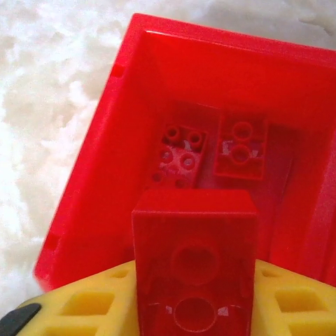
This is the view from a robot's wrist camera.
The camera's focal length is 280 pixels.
(1) What's the camera's distance to the end bin at pixel (105, 175) (metres)? Roughly is fine.
Solution: 0.15 m
(2) More than 0.048 m between the camera and the red lego at pixel (195, 266)?
Solution: yes
(3) The surface at (254, 144) is less than 0.3 m from camera, true?
Solution: yes
(4) Guess how far the surface at (137, 61) is from the lens. [metres] Roughly is fine.
Solution: 0.15 m
(5) What's the depth to the surface at (17, 184) (metres)? Roughly is fine.
Solution: 0.23 m
